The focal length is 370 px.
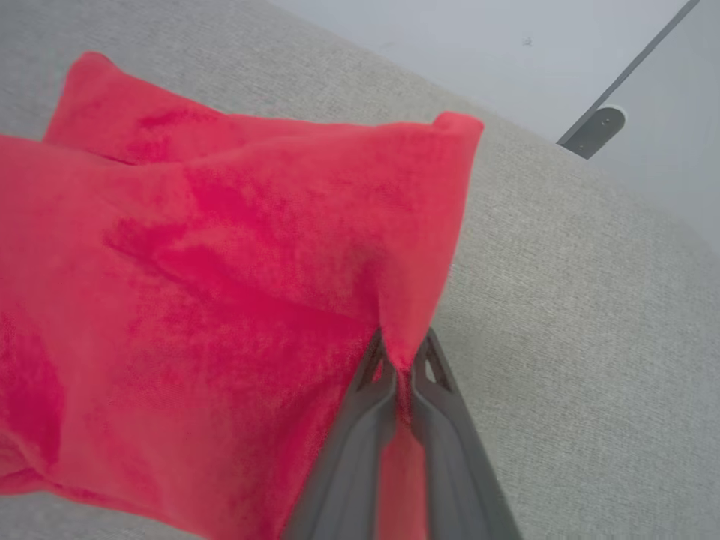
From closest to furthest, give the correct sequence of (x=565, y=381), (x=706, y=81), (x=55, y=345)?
1. (x=55, y=345)
2. (x=565, y=381)
3. (x=706, y=81)

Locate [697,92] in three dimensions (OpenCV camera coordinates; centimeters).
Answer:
(39.5, -20.9, 38.4)

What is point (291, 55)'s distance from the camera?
10.07 inches

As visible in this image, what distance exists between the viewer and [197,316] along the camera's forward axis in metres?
0.143

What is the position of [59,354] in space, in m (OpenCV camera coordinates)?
(-0.113, 0.032, 0.149)

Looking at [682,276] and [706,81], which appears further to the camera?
[706,81]

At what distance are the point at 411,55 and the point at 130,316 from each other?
0.429 metres

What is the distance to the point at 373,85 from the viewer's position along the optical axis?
260 millimetres

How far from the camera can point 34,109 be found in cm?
20.8

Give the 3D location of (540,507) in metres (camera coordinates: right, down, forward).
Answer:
(0.095, 0.126, 0.185)

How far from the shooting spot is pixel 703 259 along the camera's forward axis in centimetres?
27.4

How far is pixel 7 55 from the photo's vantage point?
0.217 m

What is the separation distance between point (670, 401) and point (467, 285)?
159mm

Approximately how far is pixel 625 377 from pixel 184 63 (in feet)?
1.107

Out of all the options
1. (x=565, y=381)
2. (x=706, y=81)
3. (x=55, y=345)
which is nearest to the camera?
(x=55, y=345)

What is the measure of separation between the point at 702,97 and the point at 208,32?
521mm

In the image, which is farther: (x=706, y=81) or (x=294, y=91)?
(x=706, y=81)

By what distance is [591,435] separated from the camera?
20.1cm

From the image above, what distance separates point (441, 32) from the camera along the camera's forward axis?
0.400m

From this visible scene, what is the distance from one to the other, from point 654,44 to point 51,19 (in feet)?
1.672

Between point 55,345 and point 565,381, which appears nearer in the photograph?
point 55,345

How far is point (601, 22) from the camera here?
329mm

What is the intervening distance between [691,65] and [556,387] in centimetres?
42.6
